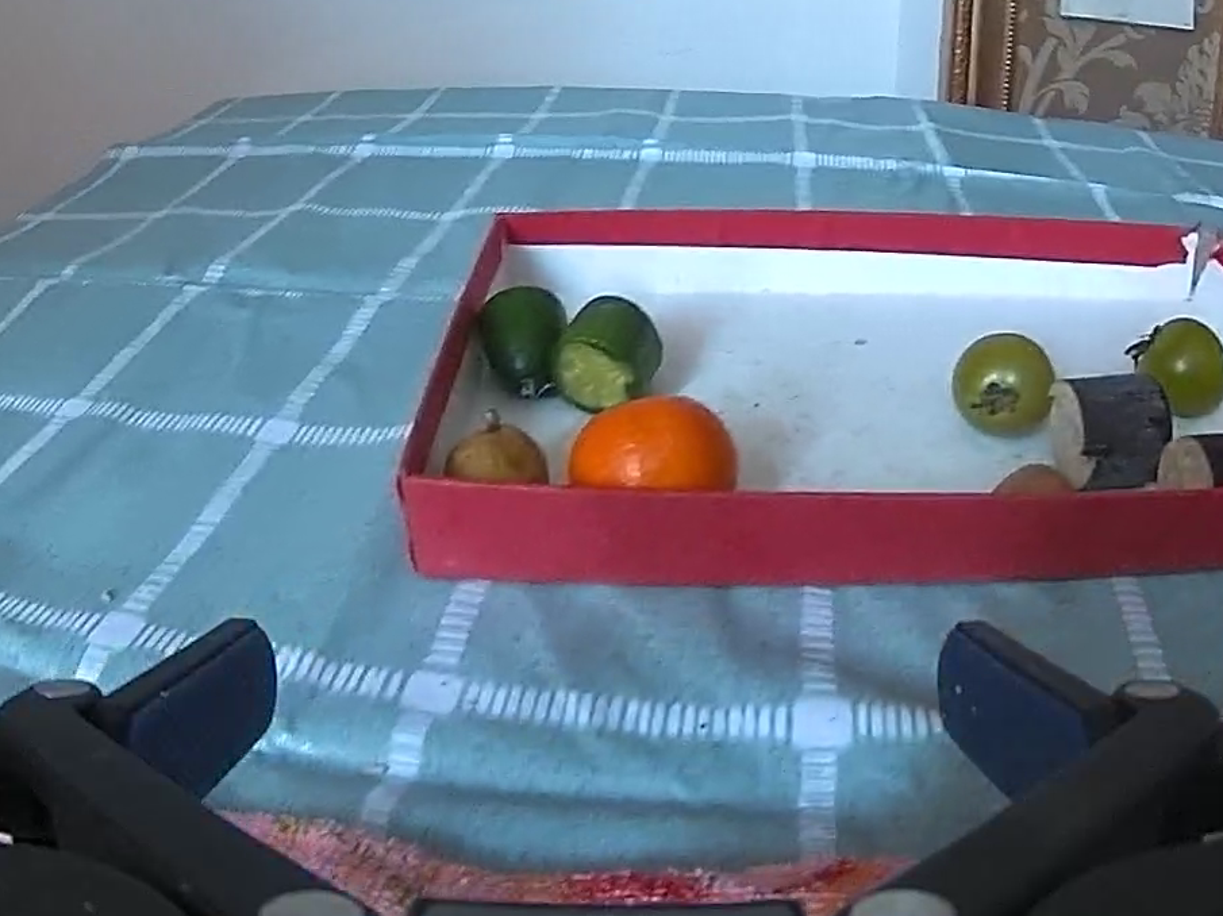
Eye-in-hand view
Query: which direction does the red tray located at (893, 464) have to move sideways to be centered in the pic?
Result: Left
Query: From this view, does the orange located at (661, 439) appear narrower than 0.5 inches? True or false?
Result: False
Query: What camera-frame translation would place the orange located at (661, 439) exactly where the red tray located at (893, 464) is (left/right, up/down, forward/back)? [inches]
Result: 3.0 inches right, 0.4 inches down, 2.1 inches forward
Query: relative to the green checked cloth located at (129, 427), is the orange located at (661, 439) left or right in the picture?
Result: Right
